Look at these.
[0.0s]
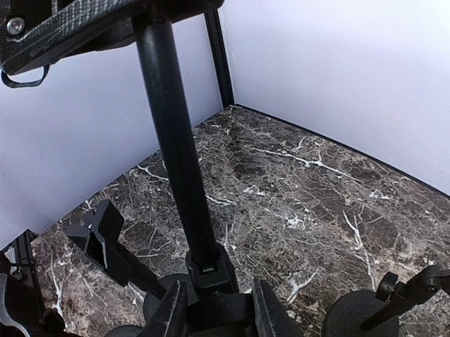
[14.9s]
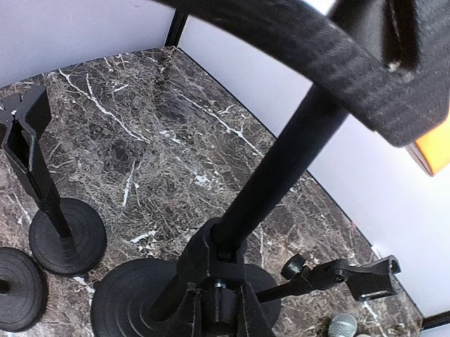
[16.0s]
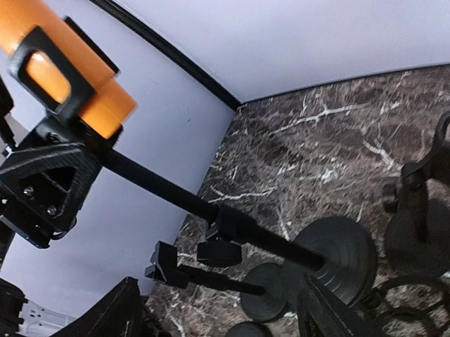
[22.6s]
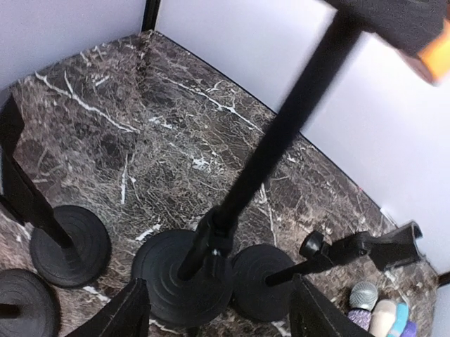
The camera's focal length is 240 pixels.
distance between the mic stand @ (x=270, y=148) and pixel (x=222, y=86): 47.7 centimeters
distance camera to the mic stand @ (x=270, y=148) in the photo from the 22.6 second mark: 8.6 centimeters
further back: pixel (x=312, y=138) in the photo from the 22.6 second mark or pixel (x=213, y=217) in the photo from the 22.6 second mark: Pixel (x=312, y=138) in the photo from the 22.6 second mark
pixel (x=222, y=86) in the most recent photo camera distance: 52.8 centimeters
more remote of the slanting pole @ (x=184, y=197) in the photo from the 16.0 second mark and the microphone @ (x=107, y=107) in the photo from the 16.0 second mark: The slanting pole
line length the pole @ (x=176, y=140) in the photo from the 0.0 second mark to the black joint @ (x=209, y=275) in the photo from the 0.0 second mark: 5.8 centimeters
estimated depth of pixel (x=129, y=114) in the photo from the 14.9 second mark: 43.1 centimeters
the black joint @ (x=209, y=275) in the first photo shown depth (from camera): 9.5 centimeters
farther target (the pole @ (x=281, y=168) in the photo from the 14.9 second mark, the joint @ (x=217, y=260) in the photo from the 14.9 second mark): The joint
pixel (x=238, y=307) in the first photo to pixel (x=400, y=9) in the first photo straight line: 48.9 centimeters
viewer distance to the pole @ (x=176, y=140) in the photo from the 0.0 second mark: 7.6 centimeters
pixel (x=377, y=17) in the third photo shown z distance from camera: 32.2 centimeters
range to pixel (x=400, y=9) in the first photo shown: 26.9 centimeters
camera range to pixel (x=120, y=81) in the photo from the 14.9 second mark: 47.4 centimeters
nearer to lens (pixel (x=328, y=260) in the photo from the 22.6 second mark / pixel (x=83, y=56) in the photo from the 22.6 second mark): Pixel (x=328, y=260) in the photo from the 22.6 second mark
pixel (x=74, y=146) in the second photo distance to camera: 34.7 centimeters
